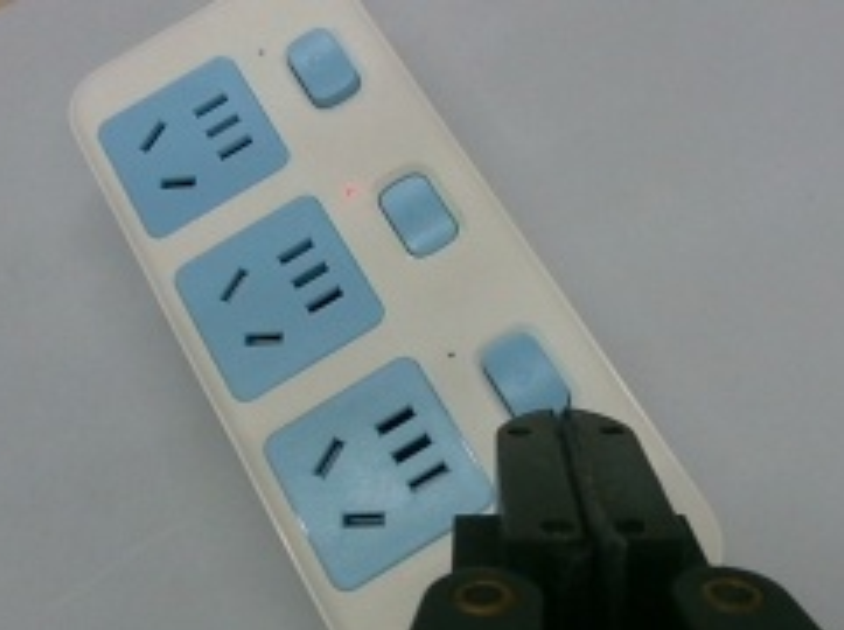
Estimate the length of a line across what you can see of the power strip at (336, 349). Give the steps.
Real size: about 6.9 cm
Endpoints: (219, 411), (526, 251)
Size in the image = sqrt((526 - 219)^2 + (411 - 251)^2) = 346 px
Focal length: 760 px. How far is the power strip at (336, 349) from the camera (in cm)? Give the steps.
Distance = focal length * real size / size in the image = 760 * 6.9 / 346 = 15.2 cm
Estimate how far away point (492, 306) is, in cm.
15.0
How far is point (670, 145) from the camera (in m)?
0.186
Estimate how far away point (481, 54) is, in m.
0.198
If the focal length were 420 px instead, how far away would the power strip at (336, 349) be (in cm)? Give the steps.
Distance = focal length * real size / size in the image = 420 * 6.9 / 346 = 8.4 cm
